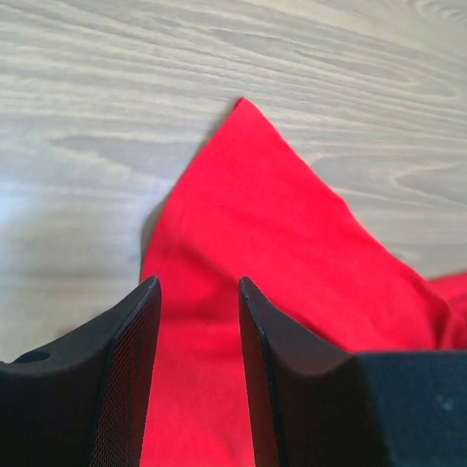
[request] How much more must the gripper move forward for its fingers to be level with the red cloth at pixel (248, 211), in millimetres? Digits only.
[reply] 119
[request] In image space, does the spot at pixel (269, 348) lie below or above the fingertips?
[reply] below
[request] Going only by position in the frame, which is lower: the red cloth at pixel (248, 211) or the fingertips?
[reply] the fingertips
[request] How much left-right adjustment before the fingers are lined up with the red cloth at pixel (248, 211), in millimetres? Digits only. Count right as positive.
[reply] 33
